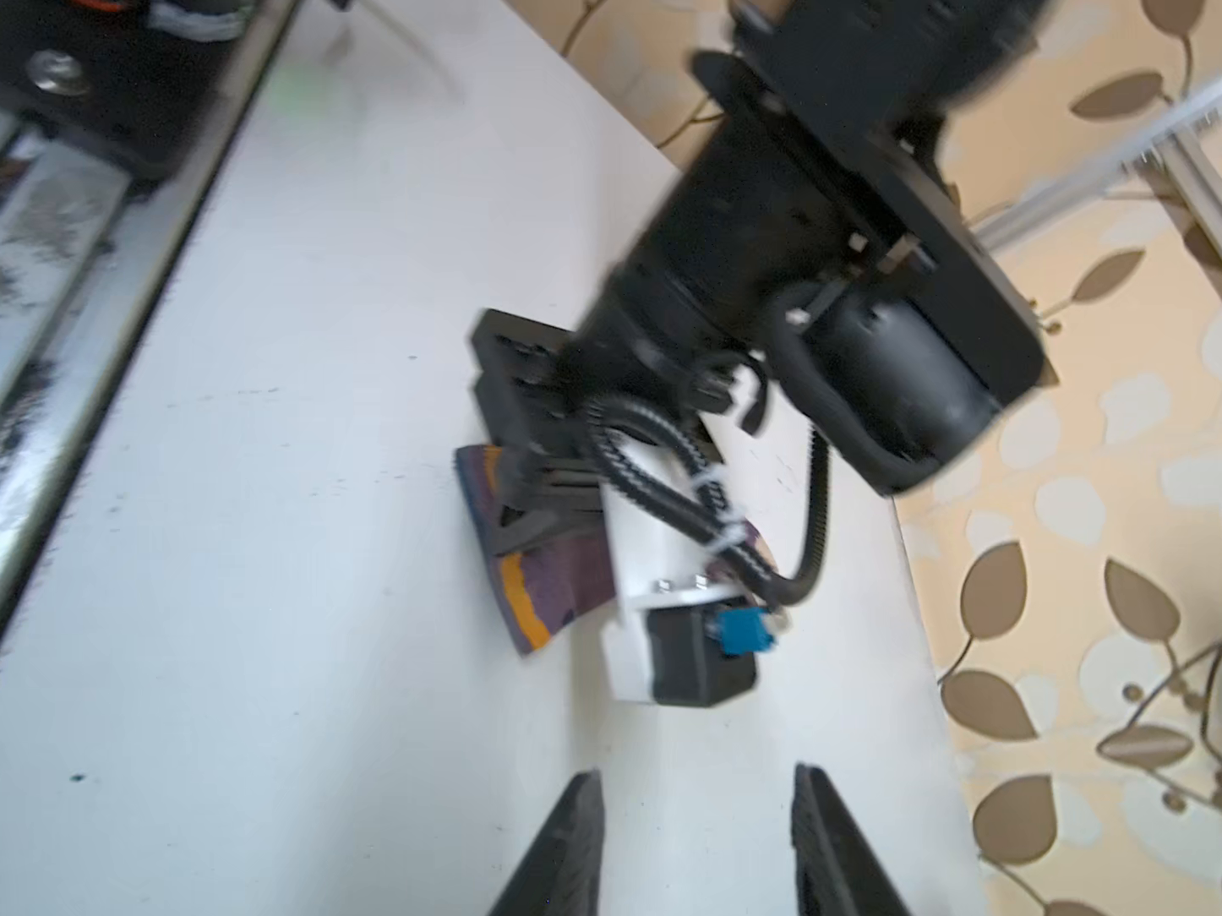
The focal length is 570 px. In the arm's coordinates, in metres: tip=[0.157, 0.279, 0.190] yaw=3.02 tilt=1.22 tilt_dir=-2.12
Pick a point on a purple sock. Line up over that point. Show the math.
Purple sock: pixel (560, 590)
Going straight down, the gripper lands at: (296, 834)
Offset right in the image ≈ 0.085 m
Offset up in the image ≈ 0.104 m
Image right, in the arm's axes = (cos(yaw), sin(yaw)) = (cos(3.02), sin(3.02)) = (-0.993, 0.121)
Image up, in the arm's axes = (-sin(yaw), cos(yaw)) = (-0.121, -0.993)
Move = offset right × image right + offset up × image up = 0.085 × (-0.993, 0.121) + 0.104 × (-0.121, -0.993) = (-0.097, -0.093) m
Goal = tip + move = (0.157, 0.279) + (-0.097, -0.093) = (0.060, 0.186) m
Distance to move = √((-0.097)² + (-0.093)²) = 0.134 m
Already lined up (within 0.02 m)? 0.134 ≥ 0.02, so no
